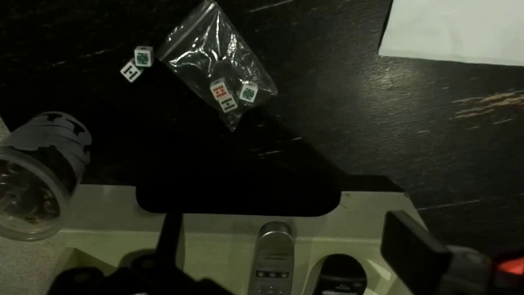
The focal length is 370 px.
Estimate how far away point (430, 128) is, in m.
0.400
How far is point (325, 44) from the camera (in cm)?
36.5
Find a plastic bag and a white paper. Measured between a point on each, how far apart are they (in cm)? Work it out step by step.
Plastic bag: at (205, 52), depth ≈ 37.8 cm
White paper: at (468, 29), depth ≈ 34.2 cm
Gap in the image plane ≈ 24.3 cm
Depth gap = 37.8 − 34.2 = 3.6 cm
Straight-line distance = √(gap in the image plane² + depth gap²) = √(24.3² + 3.6²) = 24.6 cm
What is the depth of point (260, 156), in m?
0.440
